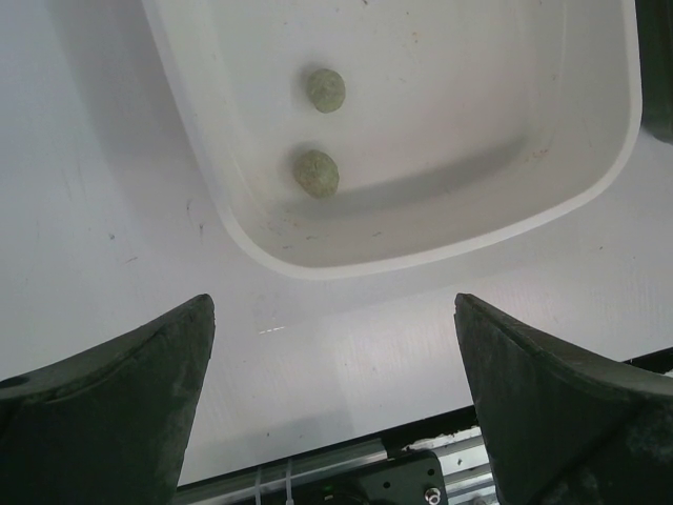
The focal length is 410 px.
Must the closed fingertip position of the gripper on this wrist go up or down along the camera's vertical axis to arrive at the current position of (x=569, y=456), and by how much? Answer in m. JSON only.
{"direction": "down", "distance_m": 0.020}

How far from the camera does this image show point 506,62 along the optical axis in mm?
317

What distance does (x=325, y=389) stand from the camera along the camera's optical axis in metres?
0.342

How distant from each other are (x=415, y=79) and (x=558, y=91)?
10.8cm

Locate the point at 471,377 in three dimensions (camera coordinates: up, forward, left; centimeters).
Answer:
(-4.0, 13.2, -4.3)

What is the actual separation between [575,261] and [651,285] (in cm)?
8.0

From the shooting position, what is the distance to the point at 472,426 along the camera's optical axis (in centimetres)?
36.5

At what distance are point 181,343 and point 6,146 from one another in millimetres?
276

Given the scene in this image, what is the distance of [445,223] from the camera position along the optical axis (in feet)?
0.968

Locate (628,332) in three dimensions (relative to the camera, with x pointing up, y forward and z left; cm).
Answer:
(-7.3, 36.9, -26.3)

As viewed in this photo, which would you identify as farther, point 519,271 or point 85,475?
point 519,271

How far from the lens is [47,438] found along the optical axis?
6.4cm

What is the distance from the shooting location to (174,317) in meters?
0.118

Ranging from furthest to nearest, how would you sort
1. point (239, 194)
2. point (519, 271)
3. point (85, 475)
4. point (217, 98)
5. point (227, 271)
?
point (519, 271)
point (227, 271)
point (217, 98)
point (239, 194)
point (85, 475)

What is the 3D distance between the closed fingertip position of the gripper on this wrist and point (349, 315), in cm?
18.9

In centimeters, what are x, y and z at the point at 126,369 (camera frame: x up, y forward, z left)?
(-2.5, 8.7, 4.6)

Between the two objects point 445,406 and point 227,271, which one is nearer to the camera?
point 227,271

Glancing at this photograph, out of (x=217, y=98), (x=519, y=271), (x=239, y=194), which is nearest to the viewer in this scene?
(x=239, y=194)

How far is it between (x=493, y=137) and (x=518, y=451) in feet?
0.913

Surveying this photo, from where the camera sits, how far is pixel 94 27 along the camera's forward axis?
0.284 metres

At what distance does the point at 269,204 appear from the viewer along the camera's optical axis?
308mm

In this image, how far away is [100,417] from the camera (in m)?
0.078

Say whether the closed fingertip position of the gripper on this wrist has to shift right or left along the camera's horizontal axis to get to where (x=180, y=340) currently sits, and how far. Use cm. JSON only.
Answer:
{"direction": "left", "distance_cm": 4.4}

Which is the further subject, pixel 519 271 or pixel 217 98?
pixel 519 271

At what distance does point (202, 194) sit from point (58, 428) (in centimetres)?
25.9

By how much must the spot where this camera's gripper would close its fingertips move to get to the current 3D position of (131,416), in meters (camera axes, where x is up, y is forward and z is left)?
(-0.017, -0.060, 0.044)

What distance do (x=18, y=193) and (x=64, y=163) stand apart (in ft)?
0.130
